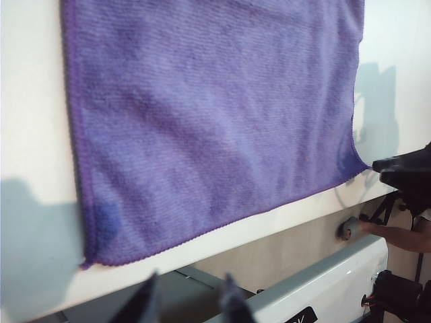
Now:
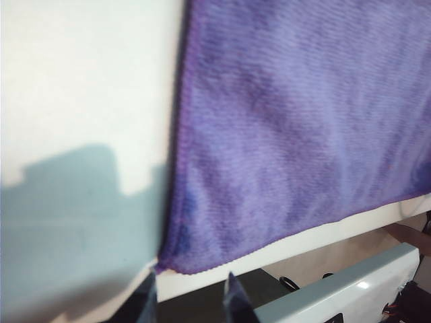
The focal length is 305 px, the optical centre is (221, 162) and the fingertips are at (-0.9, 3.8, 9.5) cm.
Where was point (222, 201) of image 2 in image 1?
[132, 197]
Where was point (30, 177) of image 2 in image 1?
out of view
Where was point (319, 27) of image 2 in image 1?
[191, 53]
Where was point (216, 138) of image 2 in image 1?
[114, 146]
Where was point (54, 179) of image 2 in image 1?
out of view
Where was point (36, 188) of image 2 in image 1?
out of view
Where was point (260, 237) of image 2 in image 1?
[184, 229]
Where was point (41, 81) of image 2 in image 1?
out of view
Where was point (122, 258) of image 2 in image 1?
[49, 256]
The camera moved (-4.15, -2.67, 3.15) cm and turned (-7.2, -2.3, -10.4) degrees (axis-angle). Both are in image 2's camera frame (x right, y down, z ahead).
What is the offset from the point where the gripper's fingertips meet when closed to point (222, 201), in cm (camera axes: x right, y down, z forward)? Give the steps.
Match in image 1: (132, 197)
Lens distortion: small
With the camera's turn undone = (132, 197) rotated by (7.2, 2.3, 10.4) degrees = (144, 143)
Shift in x = 144 − 222 = -78 px
Pixels from centre = 144 − 221 = -77 px
Depth = (focal length × move right − pixels from centre × move ahead) ÷ shift = (305 × (-4.15) − (-77) × 3.15) ÷ (-78) = (-1265.75 − (-242.55)) ÷ (-78) = -1023.2 ÷ (-78) = 13.1 cm
Right of the camera = (x − centre x) × depth ÷ focal length = (222 − 221) × 13.1 ÷ 305 = 0.0 cm
Down from the camera = (y − centre y) × depth ÷ focal length = (201 − 162) × 13.1 ÷ 305 = 1.7 cm
Offset = (right, down, depth) − fingertips = (0.0, 1.7, 13.1) − (-0.9, 3.8, 9.5) = (0.9, -2.1, 3.6) cm
Would the fingertips close on that exact spot? no
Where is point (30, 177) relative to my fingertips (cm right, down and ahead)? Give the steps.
Match in image 1: out of view, so can't triangulate
Depth by eye ≈ 8.5 cm
Right of the camera = (x − centre x) × depth ÷ focal length = (30 − 221) × 8.5 ÷ 305 = -5.3 cm
Down from the camera = (y − centre y) × depth ÷ focal length = (177 − 162) × 8.5 ÷ 305 = 0.4 cm
Offset = (right, down, depth) − fingertips = (-5.3, 0.4, 8.5) − (-0.9, 3.8, 9.5) = (-4.4, -3.4, -1.0) cm
Would the fingertips close on that exact spot? no
